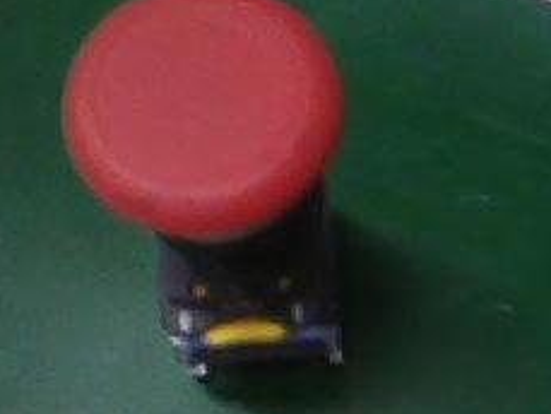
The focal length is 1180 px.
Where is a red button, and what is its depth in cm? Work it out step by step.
Position in the image: (205, 87)
Edges: (66, 109), (340, 109)
Span in the image = 340 - 66 = 274 px
Real span ≈ 3.7 cm
Distance = focal length * real span / span in the image = 1180 * 3.7 / 274 = 15.9 cm
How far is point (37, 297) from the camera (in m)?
0.229
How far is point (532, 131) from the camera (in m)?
0.242
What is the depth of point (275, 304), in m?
0.198
